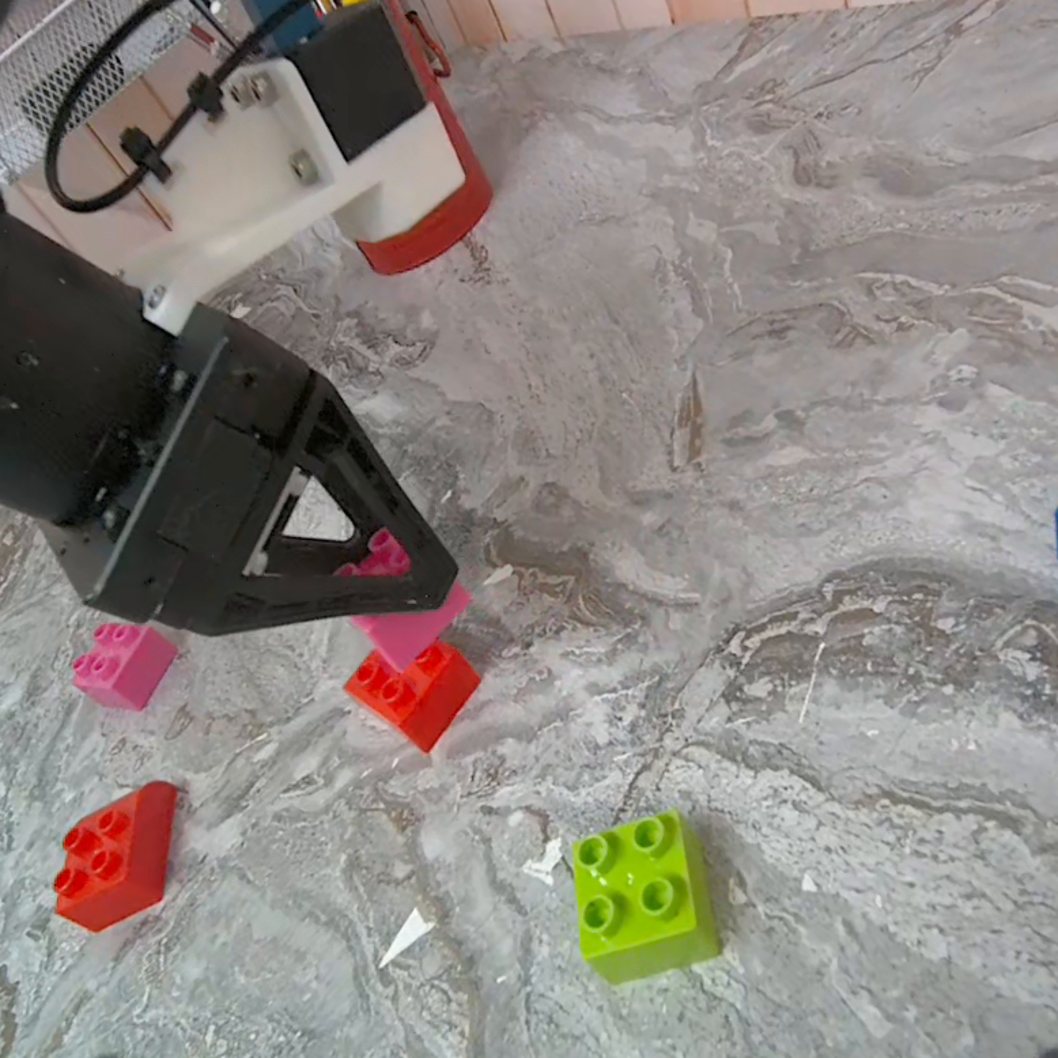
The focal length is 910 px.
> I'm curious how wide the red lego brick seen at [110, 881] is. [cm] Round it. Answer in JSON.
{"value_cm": 4}
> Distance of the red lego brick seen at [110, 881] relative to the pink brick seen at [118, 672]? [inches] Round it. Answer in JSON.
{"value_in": 4}
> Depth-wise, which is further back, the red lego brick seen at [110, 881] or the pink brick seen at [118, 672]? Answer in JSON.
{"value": "pink brick"}
